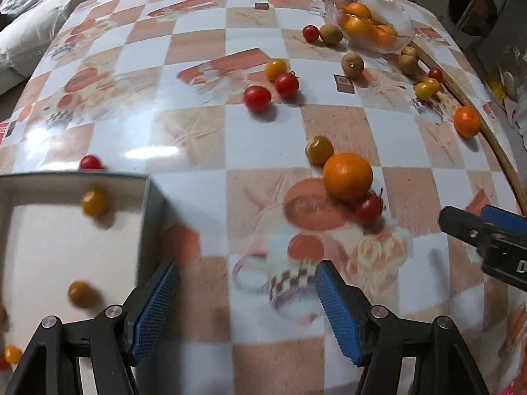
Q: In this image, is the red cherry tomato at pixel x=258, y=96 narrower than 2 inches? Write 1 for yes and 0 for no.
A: 1
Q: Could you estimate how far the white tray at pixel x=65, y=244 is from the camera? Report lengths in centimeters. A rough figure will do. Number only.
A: 16
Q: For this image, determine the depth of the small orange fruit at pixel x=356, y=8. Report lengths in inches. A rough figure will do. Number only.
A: 9
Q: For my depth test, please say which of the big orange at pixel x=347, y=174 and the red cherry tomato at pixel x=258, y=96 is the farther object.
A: red cherry tomato
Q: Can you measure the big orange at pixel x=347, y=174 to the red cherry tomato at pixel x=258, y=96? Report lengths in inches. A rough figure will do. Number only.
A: 4
